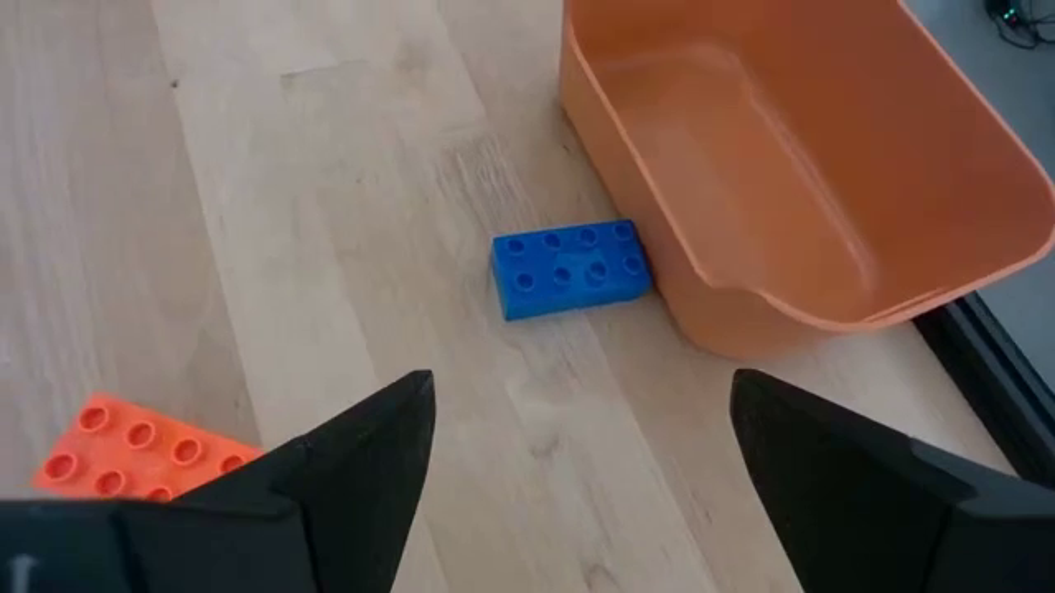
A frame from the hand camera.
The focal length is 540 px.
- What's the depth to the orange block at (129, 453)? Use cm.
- Close to 17.0 centimetres.
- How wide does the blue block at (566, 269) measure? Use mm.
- About 34 millimetres.
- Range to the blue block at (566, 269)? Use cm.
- 22.0 centimetres, roughly.
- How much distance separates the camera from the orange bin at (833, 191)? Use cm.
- Close to 27.8 centimetres.
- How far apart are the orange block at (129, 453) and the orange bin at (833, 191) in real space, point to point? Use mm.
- Close to 325 millimetres.
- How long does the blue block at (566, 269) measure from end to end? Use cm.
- It's 6.5 centimetres long.
